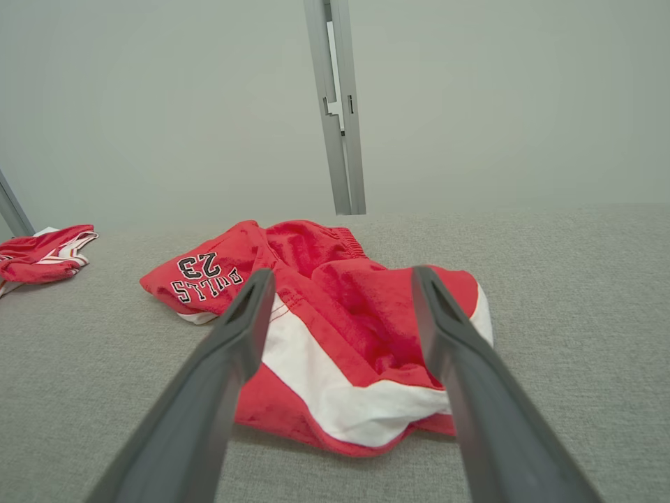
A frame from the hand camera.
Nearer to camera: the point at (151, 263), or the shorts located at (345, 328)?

shorts located at (345, 328)

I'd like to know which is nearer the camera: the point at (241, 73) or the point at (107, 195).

point at (241, 73)

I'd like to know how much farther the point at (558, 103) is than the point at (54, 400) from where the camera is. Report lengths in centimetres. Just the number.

36.8

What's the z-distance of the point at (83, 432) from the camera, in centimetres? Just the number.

23.6

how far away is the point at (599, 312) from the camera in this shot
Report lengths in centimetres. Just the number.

26.5

